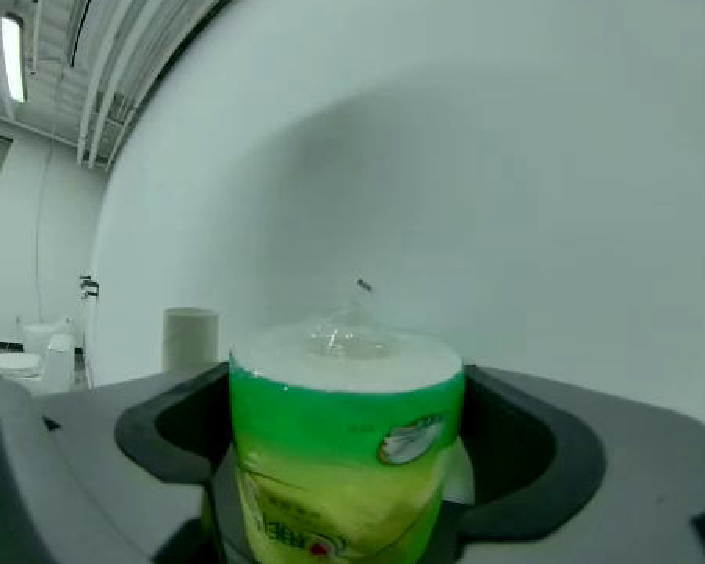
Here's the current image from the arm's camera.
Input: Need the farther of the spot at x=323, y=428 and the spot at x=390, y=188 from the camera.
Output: spot at x=390, y=188
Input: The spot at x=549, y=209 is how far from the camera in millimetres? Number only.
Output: 100
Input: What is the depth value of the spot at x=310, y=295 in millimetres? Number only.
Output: 172
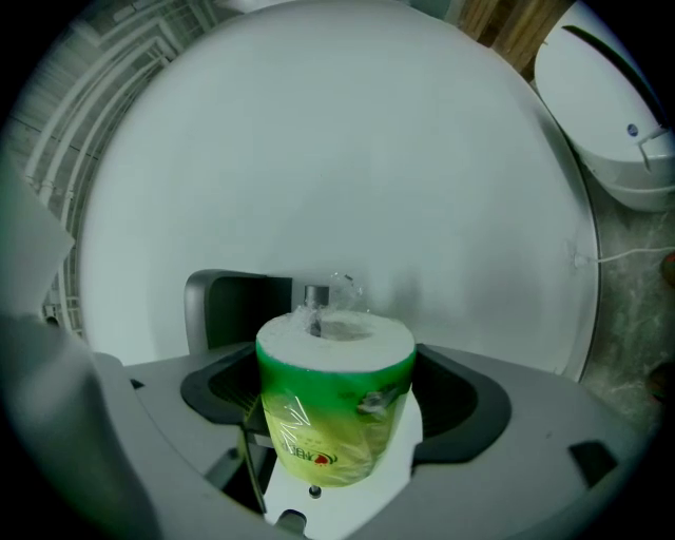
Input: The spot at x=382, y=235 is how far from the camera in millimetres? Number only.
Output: 169
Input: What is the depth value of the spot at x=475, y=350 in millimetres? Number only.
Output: 156
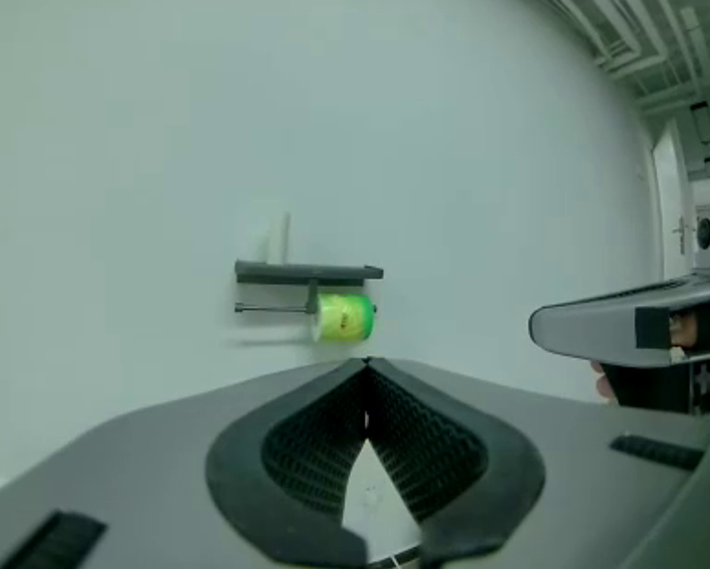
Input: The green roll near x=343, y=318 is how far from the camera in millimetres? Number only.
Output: 526
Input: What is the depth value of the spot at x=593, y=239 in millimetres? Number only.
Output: 1126
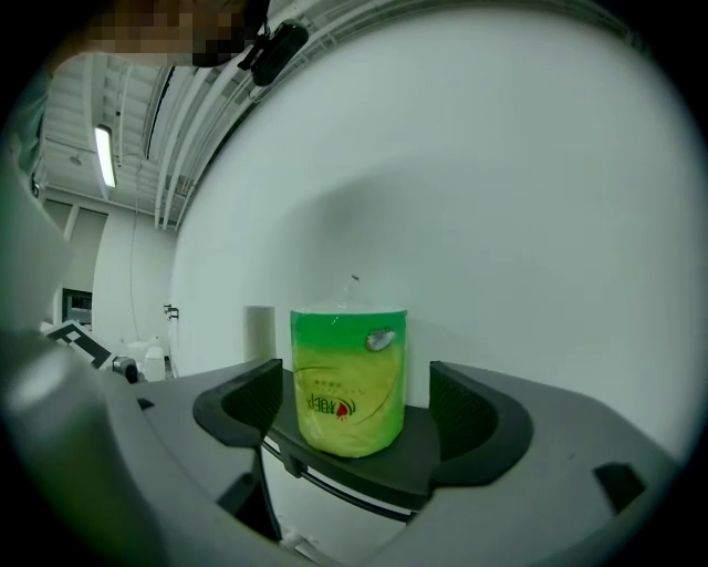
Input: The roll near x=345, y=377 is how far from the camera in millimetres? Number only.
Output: 88
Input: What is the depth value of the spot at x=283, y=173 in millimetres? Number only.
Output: 321
